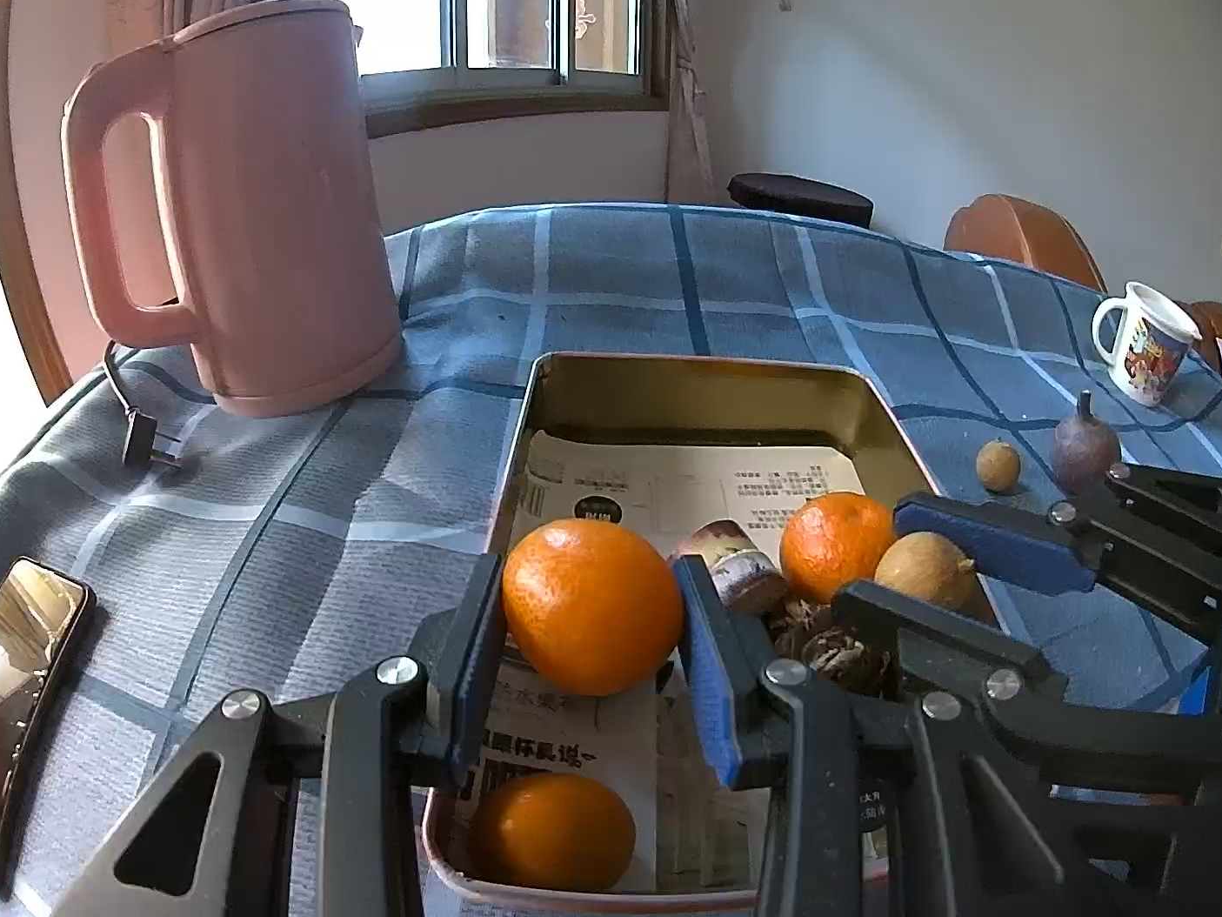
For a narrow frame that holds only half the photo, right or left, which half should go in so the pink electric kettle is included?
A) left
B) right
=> A
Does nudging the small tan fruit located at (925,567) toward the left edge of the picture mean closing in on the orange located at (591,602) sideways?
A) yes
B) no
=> A
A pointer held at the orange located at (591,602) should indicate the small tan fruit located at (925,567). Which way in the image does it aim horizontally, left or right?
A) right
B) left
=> A
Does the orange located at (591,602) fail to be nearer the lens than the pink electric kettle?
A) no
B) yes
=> A
